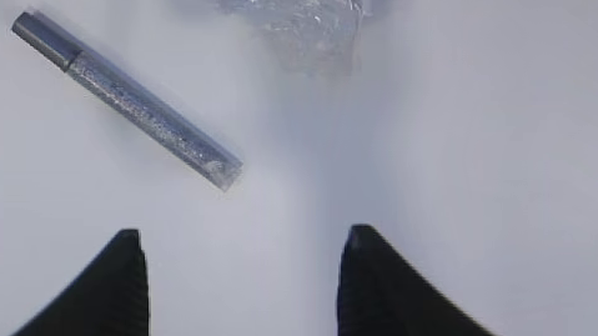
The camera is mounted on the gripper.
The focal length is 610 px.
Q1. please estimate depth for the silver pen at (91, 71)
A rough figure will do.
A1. approx. 30 centimeters

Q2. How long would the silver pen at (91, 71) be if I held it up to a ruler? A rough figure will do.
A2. approx. 13 centimeters

